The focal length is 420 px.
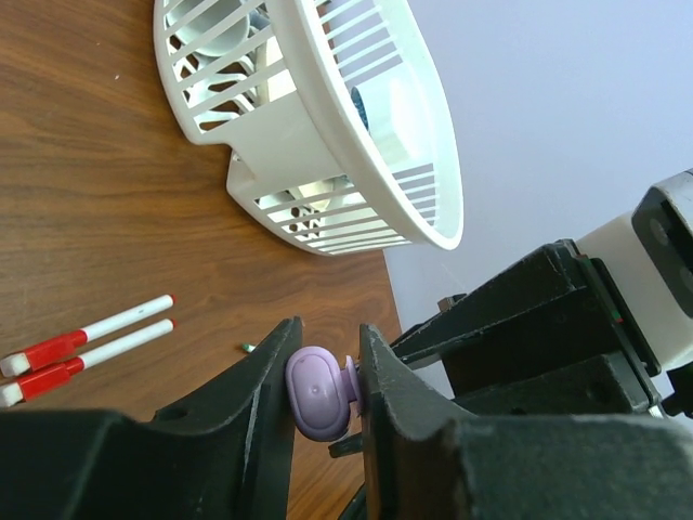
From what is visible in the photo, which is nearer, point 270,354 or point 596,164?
point 270,354

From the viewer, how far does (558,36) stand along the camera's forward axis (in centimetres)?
63.2

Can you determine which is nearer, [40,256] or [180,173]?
[40,256]

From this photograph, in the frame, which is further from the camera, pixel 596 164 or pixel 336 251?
pixel 596 164

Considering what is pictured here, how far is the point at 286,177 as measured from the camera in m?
0.346

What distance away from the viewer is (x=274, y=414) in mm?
91

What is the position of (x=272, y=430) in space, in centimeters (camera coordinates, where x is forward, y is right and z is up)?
(8.9, -1.7, -3.6)

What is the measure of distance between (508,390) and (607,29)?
0.659 meters

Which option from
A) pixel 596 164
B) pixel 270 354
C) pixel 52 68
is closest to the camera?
pixel 270 354

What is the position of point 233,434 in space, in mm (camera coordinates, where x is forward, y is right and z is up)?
(65, -19, -26)

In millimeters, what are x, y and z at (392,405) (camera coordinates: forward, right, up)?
(79, 7, -27)

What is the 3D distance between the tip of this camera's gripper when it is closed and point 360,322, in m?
0.438

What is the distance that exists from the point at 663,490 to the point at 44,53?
359 mm

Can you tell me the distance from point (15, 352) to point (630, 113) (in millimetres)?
739

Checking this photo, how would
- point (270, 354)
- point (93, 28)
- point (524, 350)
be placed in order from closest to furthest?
point (270, 354) < point (524, 350) < point (93, 28)

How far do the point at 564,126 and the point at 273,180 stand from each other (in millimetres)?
504

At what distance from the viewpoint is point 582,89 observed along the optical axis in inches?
24.57

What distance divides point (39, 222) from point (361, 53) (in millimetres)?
442

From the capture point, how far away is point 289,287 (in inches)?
17.83

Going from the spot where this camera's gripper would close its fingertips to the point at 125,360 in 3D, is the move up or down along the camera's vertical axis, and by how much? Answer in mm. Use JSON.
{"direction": "down", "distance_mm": 39}

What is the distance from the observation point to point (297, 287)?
466 mm

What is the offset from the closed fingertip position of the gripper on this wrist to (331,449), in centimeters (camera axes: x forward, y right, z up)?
(3.5, -0.1, -5.7)

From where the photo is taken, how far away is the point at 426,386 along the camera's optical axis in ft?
0.298

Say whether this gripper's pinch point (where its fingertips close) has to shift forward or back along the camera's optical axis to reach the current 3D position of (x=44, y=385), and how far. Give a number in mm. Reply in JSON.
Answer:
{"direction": "forward", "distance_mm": 69}

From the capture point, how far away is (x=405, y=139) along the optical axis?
584 millimetres

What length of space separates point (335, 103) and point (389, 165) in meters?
0.353

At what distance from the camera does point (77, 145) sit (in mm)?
275
